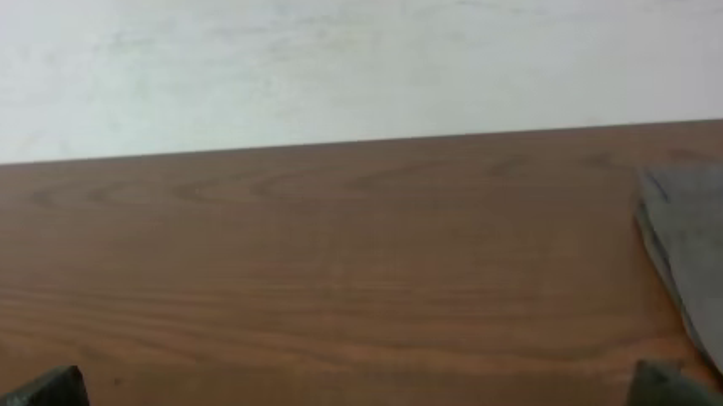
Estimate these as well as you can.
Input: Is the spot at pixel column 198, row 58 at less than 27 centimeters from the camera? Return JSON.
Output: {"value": false}
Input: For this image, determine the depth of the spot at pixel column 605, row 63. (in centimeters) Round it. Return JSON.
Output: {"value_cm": 53}
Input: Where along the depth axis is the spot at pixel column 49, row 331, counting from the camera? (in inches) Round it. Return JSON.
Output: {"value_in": 16}
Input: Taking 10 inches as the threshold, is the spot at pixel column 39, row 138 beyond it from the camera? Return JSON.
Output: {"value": true}
